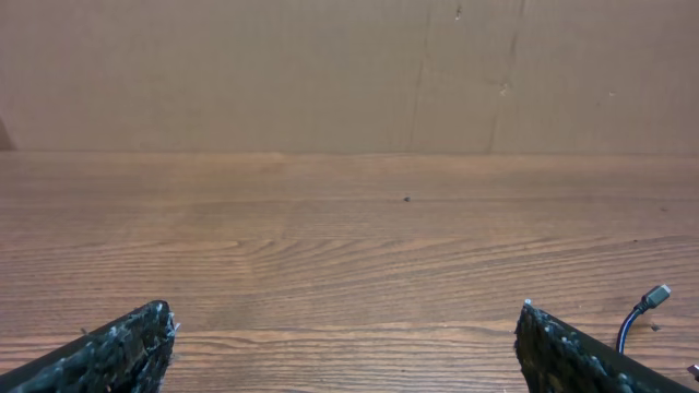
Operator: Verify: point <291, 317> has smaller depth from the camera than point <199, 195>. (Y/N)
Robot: Y
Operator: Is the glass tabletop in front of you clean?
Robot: It isn't glass; it has a wood grain, with a few small specks on it.
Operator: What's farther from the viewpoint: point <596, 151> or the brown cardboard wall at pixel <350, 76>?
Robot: Point <596, 151>
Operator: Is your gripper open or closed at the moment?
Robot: My gripper is open, with its fingers spread well apart.
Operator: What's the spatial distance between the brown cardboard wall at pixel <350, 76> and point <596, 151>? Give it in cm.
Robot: About 48.2 centimetres
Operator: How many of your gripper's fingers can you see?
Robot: I can see two of my gripper's fingers.
